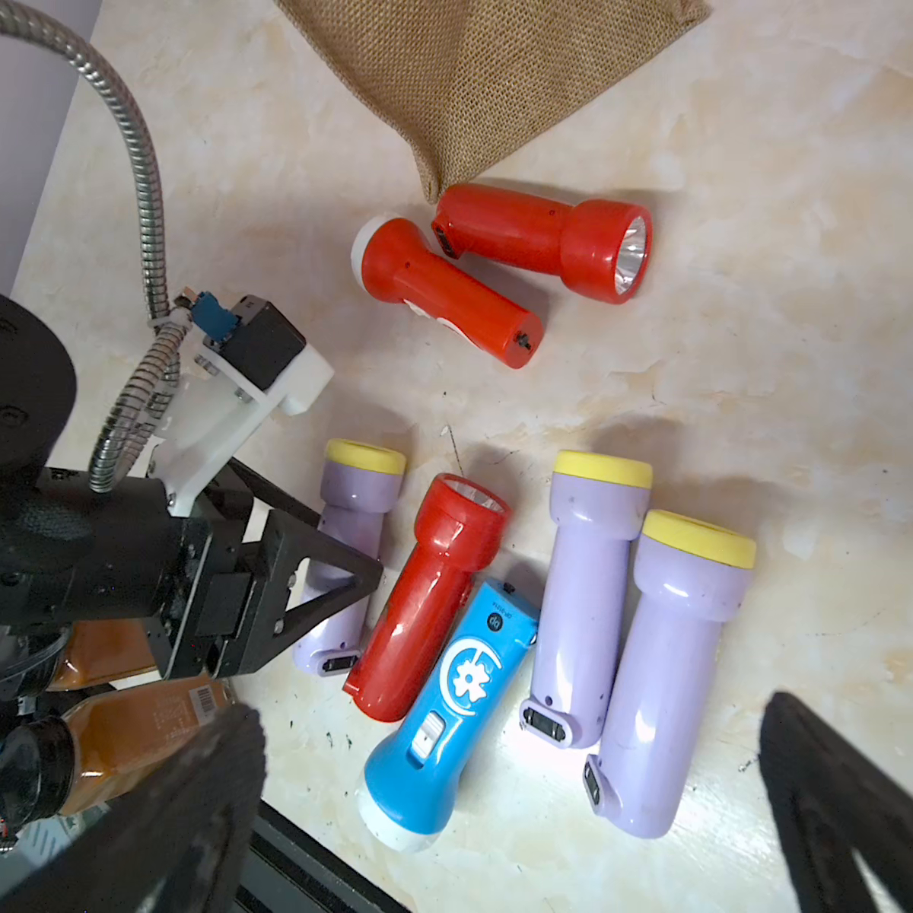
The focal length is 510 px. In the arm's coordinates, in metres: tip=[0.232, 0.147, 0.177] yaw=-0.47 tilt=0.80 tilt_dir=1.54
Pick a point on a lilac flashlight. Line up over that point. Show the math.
Lilac flashlight: at (598, 486)
Where the gripper would land: (641, 644)
Error right in the picture ≈ -0.013 m
Error up in the picture ≈ 0.062 m
Picture right, in the arm's axes = (cos(yaw), sin(yaw)) = (cos(-0.47), sin(-0.47)) = (0.892, -0.453)
Picture up, in the arm's axes = (-sin(yaw), cos(yaw)) = (0.453, 0.892)
Move = error right × picture right + error up × picture up = -0.013 × (0.892, -0.453) + 0.062 × (0.453, 0.892) = (0.016, 0.061) m
Target = tip + move = (0.232, 0.147) + (0.016, 0.061) = (0.248, 0.208) m
Length of the move = √(0.016² + 0.061²) = 0.063 m
Lined up already (within 0.02 m)? 0.063 ≥ 0.02, so no
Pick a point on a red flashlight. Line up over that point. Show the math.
Red flashlight: at (461, 521)
Where the gripper would land: (641, 644)
Error right in the picture ≈ -0.081 m
Error up in the picture ≈ 0.050 m
Picture right, in the arm's axes = (cos(yaw), sin(yaw)) = (cos(-0.47), sin(-0.47)) = (0.892, -0.453)
Picture up, in the arm's axes = (-sin(yaw), cos(yaw)) = (0.453, 0.892)
Move = error right × picture right + error up × picture up = -0.081 × (0.892, -0.453) + 0.050 × (0.453, 0.892) = (-0.050, 0.081) m
Target = tip + move = (0.232, 0.147) + (-0.050, 0.081) = (0.182, 0.228) m
Length of the move = √((-0.050)² + 0.081²) = 0.095 m
Lined up already (within 0.02 m)? 0.095 ≥ 0.02, so no
